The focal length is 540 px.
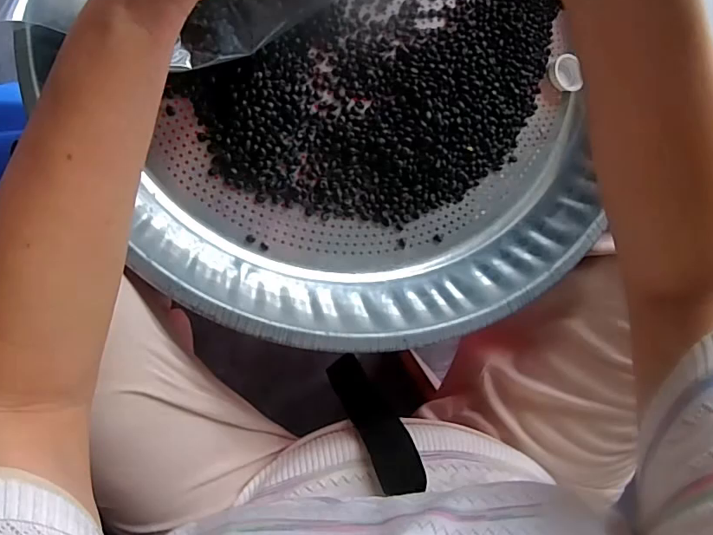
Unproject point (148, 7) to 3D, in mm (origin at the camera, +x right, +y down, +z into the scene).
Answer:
(-76, -96, 170)

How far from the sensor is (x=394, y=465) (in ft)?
1.135

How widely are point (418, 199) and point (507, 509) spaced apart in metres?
0.248

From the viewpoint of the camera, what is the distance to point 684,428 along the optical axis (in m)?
0.185

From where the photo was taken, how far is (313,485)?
1.148 feet

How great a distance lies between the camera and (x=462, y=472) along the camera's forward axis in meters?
0.354

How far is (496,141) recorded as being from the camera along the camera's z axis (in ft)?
1.364

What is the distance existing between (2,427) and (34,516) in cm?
5.0

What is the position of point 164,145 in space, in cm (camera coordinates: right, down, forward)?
(-14.2, -9.0, 37.1)

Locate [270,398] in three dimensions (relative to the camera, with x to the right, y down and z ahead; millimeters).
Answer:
(-125, 196, 771)

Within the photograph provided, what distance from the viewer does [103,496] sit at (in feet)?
1.000

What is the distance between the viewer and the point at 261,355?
758 mm

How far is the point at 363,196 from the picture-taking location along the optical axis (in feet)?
1.340

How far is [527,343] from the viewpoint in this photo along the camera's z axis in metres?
0.438
